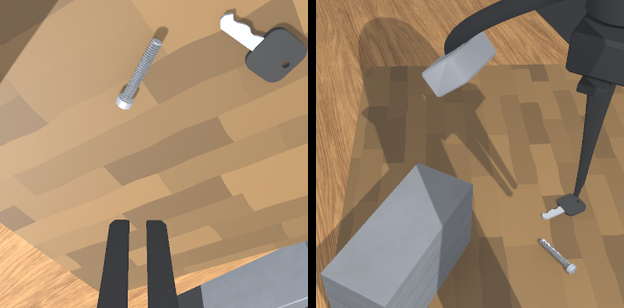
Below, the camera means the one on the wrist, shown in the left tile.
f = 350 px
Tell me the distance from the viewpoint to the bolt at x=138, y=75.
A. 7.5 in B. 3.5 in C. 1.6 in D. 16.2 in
A

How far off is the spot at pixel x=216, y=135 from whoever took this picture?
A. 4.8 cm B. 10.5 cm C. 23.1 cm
C

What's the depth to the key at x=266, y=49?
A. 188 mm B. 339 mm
A

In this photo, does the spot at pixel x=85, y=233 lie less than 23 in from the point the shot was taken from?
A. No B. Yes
B

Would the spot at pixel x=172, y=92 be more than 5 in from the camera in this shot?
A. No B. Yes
B

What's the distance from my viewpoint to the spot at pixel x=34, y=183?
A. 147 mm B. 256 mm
B

